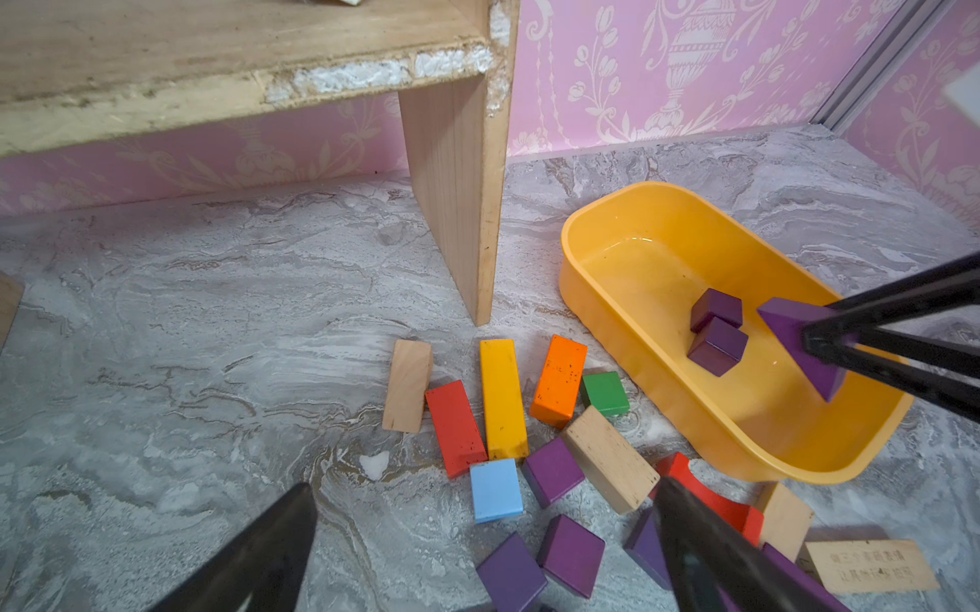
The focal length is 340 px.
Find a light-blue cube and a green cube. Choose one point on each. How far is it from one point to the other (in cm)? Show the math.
Light-blue cube: pixel (498, 502), depth ~ 21.4 cm
Green cube: pixel (604, 385), depth ~ 27.5 cm
Gap in the image plane ~ 10.2 cm
Depth gap = 27.5 - 21.4 = 6.1 cm
Total distance = sqrt(gap in the image plane**2 + depth gap**2) = sqrt(10.2**2 + 6.1**2) = 11.9 cm
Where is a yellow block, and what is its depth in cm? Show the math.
Location: (498, 358)
Opposite edges: (484, 401), (521, 398)
Size in pixels = sqrt((521 - 484)**2 + (401 - 398)**2) = 37 px
True size ~ 2.9 cm
Distance from the camera = focal length * true size / size in pixels = 340 * 2.9 / 37 = 26.6 cm
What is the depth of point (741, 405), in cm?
28.1
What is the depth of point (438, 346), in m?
0.304
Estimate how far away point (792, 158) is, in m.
0.498
